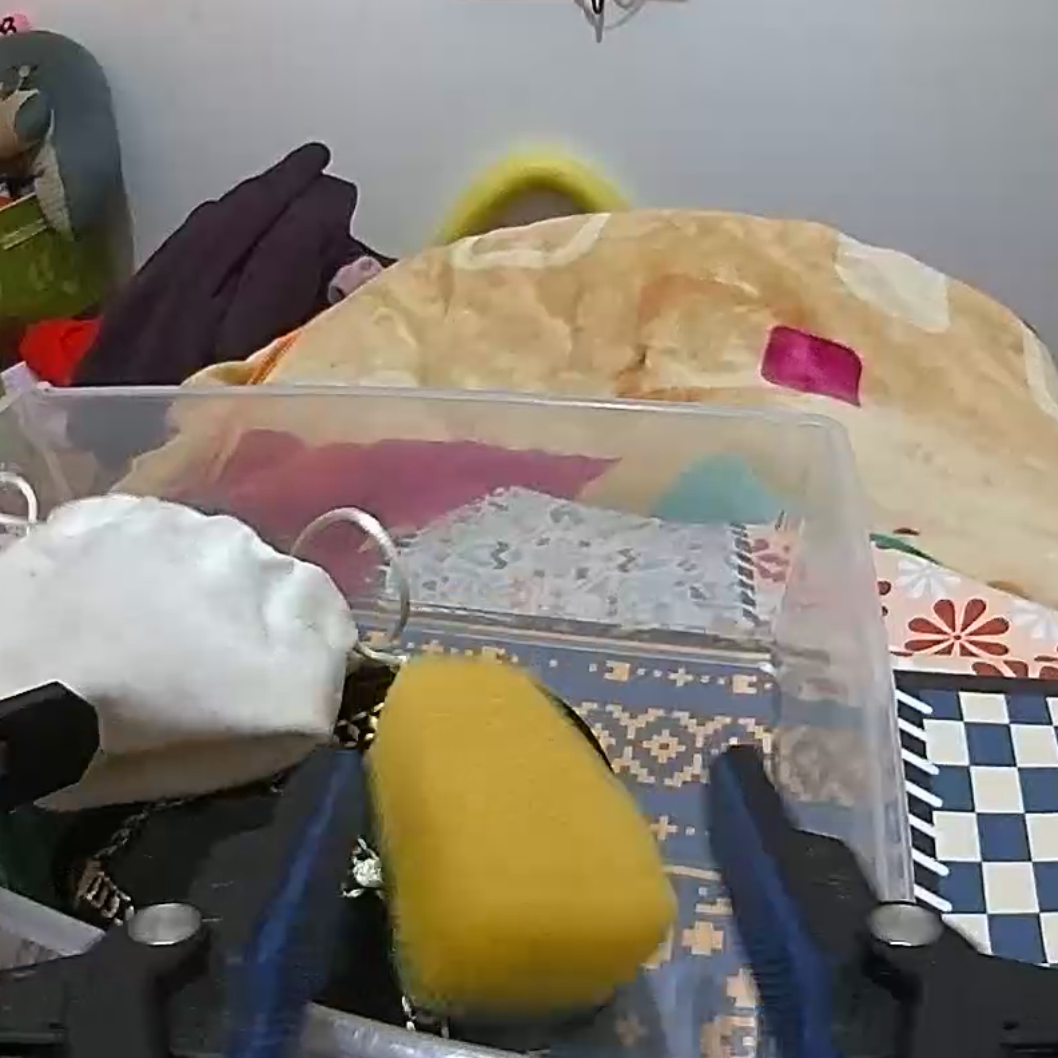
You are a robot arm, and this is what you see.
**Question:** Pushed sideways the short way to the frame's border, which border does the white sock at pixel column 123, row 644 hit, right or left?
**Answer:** left

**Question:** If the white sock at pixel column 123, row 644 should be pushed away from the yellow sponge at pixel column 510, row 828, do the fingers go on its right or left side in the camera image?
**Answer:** right

